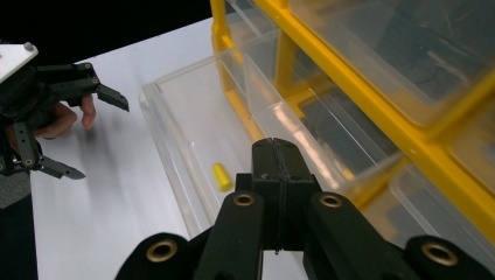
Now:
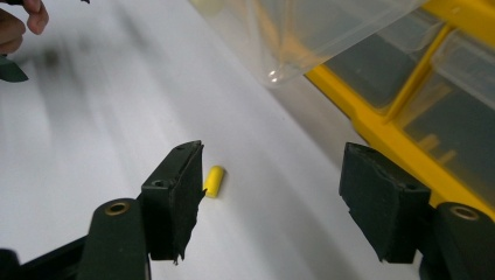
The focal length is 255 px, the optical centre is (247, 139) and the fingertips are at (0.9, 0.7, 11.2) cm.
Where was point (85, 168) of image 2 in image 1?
[116, 237]
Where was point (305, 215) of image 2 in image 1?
out of view
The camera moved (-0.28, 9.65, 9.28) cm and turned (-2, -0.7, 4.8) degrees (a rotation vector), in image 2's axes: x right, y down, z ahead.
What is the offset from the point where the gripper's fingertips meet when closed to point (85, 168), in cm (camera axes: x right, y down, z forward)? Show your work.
In image 1: (116, 237)
Lens distortion: small
Without the rotation = (116, 237) rotated by (2, 0.7, -4.8) degrees = (130, 237)
Disparity in y = 237 − 168 = 69 px
Pixels from centre = 237 − 139 = 98 px
Depth = (focal length × move down − pixels from centre × move ahead) / disparity = (255 × 9.65 − 98 × 9.28) / 69 = (2460.75 − 909.44) / 69 = 1551.31 / 69 = 22.5 cm
Right of the camera = (x − centre x) × depth / focal length = (85 − 247) × 22.5 / 255 = -14.3 cm
Down from the camera = (y − centre y) × depth / focal length = (168 − 139) × 22.5 / 255 = 2.6 cm
Offset = (right, down, depth) − fingertips = (-14.3, 2.6, 22.5) − (0.9, 0.7, 11.2) = (-15.2, 1.9, 11.3) cm
Would the fingertips close on that exact spot? no
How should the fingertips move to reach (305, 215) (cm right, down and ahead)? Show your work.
In image 1: out of view, so can't triangulate
Depth by eye ≈ 18.4 cm
Right of the camera = (x − centre x) × depth / focal length = (305 − 247) × 18.4 / 255 = 4.2 cm
Down from the camera = (y − centre y) × depth / focal length = (215 − 139) × 18.4 / 255 = 5.5 cm
Offset = (right, down, depth) − fingertips = (4.2, 5.5, 18.4) − (0.9, 0.7, 11.2) = (3.3, 4.8, 7.2) cm
Would the fingertips close on that exact spot? no
